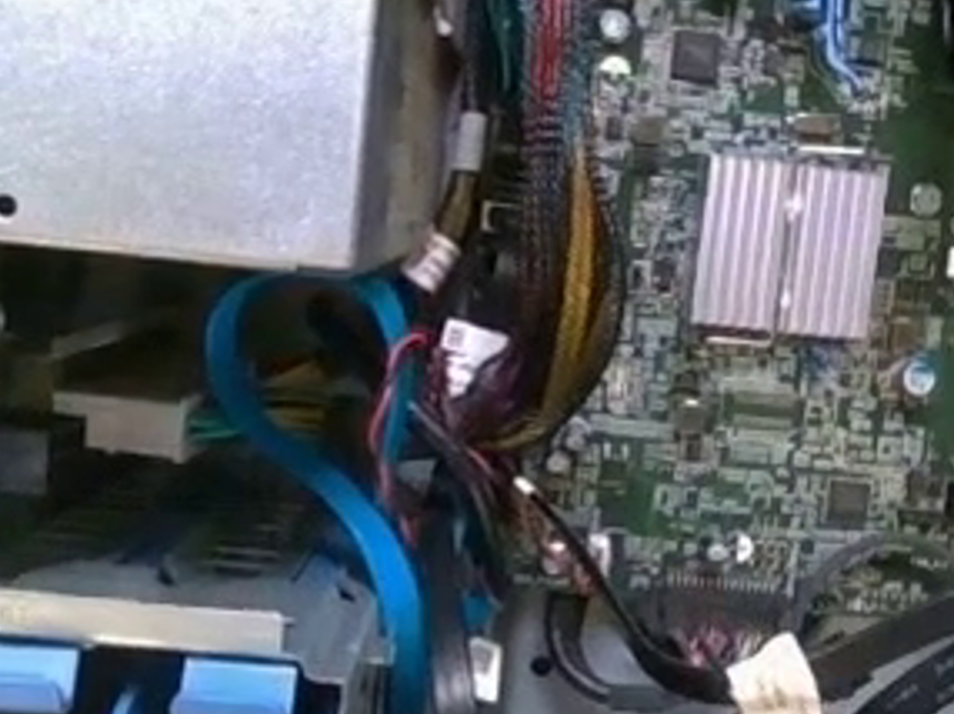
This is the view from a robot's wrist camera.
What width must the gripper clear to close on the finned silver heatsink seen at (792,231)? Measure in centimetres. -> 4.2
